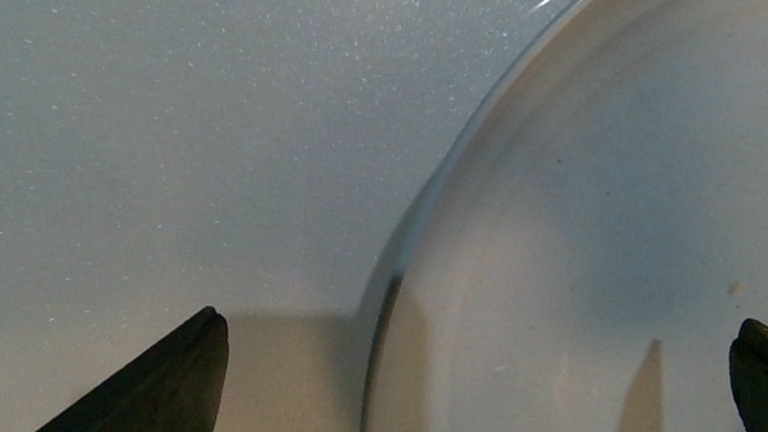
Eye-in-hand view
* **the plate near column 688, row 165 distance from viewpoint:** 11.8 cm
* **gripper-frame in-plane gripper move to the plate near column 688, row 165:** 4.3 cm to the right / 1.7 cm up
